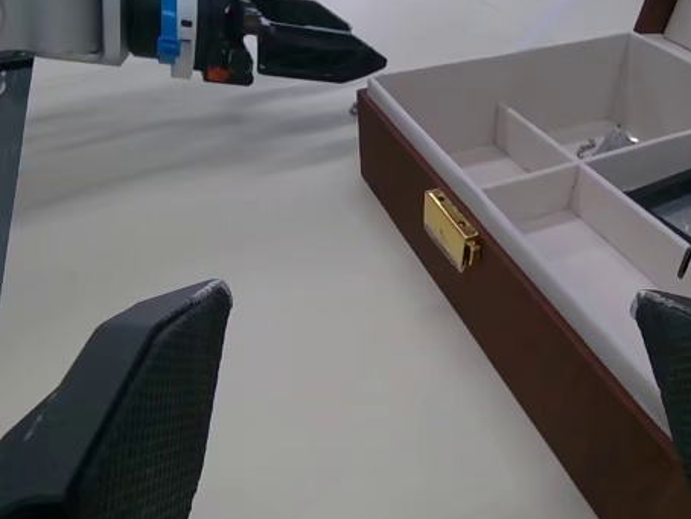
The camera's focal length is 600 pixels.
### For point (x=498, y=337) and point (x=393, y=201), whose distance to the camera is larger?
point (x=393, y=201)

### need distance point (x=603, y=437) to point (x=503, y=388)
2.2 inches

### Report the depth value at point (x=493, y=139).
13.1 inches

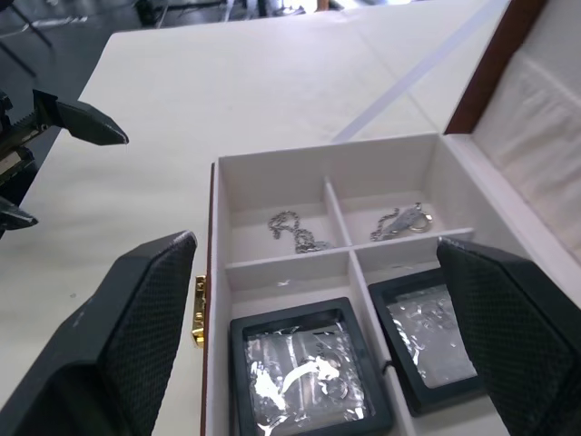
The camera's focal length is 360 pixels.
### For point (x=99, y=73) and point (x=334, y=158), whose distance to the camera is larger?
point (x=99, y=73)

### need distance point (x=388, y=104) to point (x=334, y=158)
6.4 inches

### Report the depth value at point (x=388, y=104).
14.9 inches

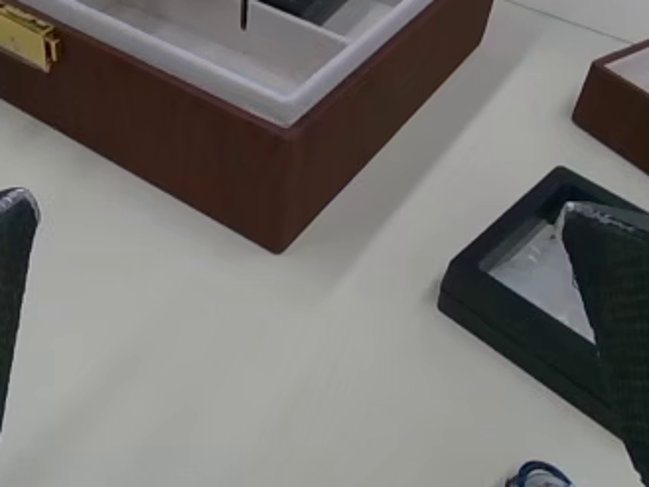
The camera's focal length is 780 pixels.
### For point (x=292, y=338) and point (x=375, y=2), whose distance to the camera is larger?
point (x=375, y=2)

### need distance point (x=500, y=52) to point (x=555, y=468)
8.1 inches

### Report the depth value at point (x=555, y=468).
8.3 inches

